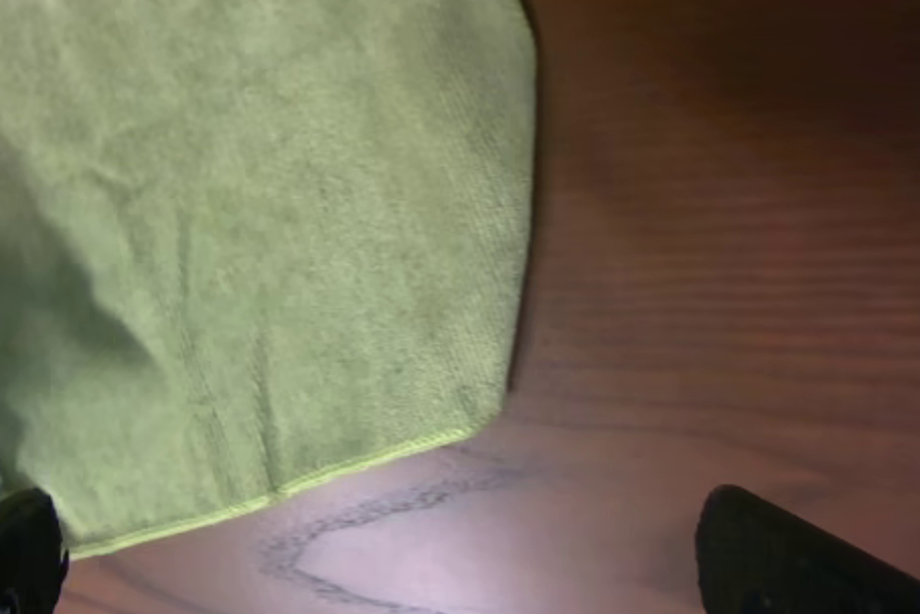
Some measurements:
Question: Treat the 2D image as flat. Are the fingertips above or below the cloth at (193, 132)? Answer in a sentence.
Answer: The fingertips appear below the cloth at (193, 132) in the 2D image.

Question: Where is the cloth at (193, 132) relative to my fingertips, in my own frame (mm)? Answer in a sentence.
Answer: Head 68 mm to the left, 26 mm up and 181 mm forward.

